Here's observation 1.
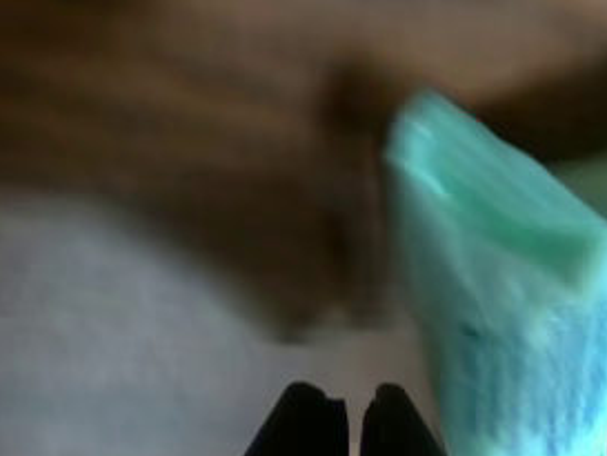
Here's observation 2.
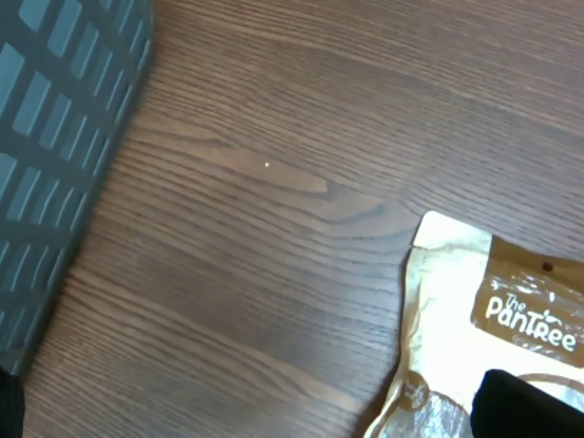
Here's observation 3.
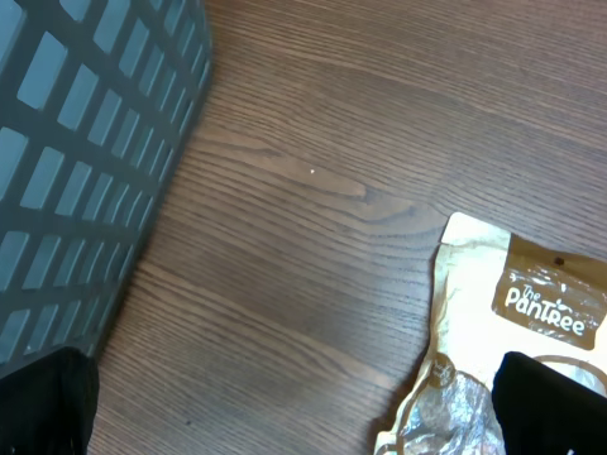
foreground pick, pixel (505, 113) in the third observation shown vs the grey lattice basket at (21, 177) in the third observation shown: grey lattice basket at (21, 177) in the third observation shown
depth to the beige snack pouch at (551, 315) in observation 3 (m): 0.28
